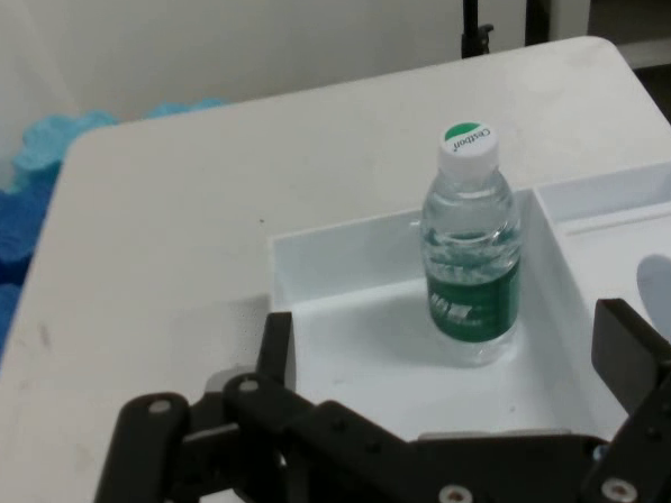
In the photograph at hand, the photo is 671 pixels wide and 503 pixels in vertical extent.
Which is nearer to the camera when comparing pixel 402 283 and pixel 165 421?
pixel 165 421

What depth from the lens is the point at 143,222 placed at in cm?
62.7

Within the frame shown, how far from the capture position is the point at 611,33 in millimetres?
1331

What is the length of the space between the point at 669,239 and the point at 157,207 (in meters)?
0.431

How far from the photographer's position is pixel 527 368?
450 millimetres

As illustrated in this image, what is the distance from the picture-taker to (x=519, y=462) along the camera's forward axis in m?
0.113

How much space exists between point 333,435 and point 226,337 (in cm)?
41.2

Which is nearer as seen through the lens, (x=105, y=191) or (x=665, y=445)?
(x=665, y=445)

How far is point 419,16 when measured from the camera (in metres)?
1.159

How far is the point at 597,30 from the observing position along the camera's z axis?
1.344 metres

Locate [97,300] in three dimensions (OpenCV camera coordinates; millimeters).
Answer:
(-197, 40, 564)

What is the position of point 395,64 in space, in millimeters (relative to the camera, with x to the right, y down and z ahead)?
(107, -336, 1218)

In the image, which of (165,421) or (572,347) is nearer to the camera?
(165,421)

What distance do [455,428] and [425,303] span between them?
10.3 centimetres

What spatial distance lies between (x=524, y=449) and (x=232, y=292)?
44.5 centimetres

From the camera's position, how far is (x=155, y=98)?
1.199 meters

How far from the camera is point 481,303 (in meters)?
0.410
